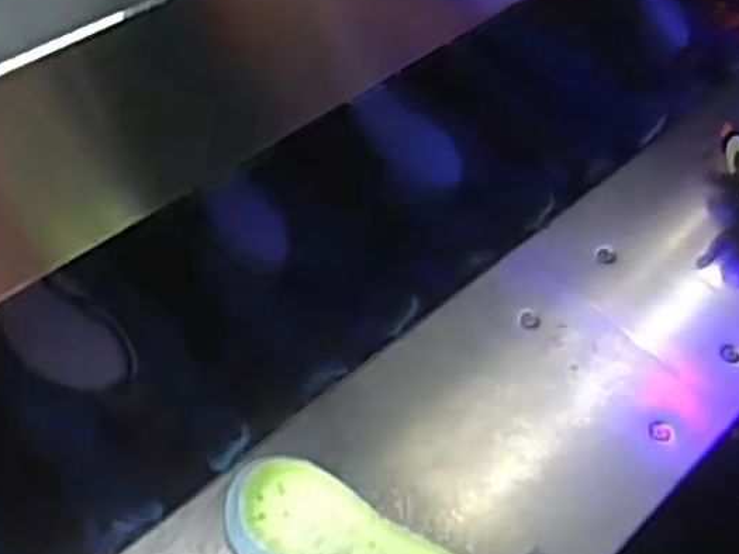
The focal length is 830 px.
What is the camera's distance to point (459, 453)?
65.5 centimetres

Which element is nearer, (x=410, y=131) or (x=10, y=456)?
(x=10, y=456)

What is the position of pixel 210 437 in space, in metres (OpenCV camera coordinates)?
(-0.141, 0.144, 0.760)

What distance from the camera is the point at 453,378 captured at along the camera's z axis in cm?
68.8

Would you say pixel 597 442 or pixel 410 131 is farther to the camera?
pixel 410 131

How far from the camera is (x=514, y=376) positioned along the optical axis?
2.278 ft

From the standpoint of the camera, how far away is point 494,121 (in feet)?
3.367

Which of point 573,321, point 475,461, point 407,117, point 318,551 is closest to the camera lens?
point 318,551

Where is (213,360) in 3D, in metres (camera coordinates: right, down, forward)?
(-0.142, 0.077, 0.777)

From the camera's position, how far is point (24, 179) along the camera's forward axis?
1.988 feet

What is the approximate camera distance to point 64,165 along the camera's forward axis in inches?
25.10

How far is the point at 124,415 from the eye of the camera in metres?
0.722

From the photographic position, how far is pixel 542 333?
0.720m

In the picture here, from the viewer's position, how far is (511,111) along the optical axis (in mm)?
1020

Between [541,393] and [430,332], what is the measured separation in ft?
0.349

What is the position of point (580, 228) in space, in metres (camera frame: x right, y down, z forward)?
(0.204, -0.047, 0.791)

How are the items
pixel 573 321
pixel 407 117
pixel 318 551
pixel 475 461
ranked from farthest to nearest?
pixel 407 117, pixel 573 321, pixel 475 461, pixel 318 551

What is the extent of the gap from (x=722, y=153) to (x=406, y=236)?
13.08 inches

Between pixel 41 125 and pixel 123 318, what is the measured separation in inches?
7.28

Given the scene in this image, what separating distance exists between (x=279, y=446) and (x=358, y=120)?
1.110ft

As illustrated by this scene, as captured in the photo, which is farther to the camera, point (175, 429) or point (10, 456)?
point (175, 429)

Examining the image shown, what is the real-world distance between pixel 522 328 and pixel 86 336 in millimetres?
367

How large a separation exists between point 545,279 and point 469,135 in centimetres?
33.7
